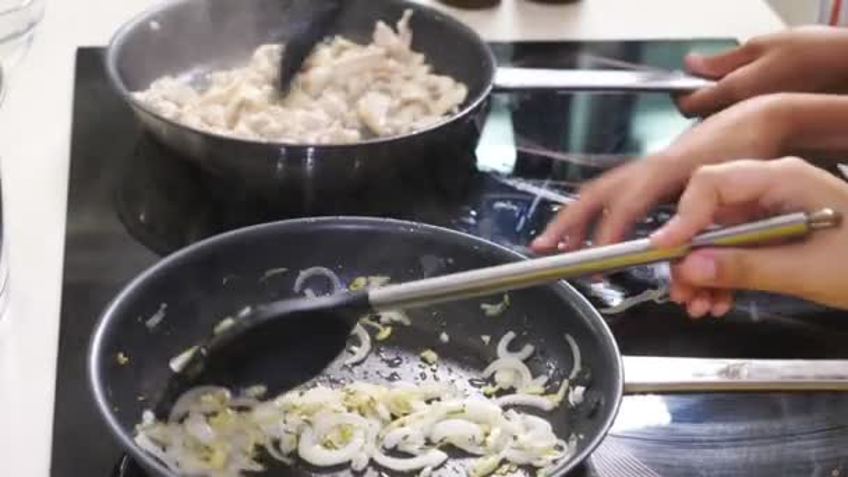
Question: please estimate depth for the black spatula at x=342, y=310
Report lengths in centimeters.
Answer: 81.6 centimeters

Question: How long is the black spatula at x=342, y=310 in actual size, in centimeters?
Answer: 32.0 centimeters

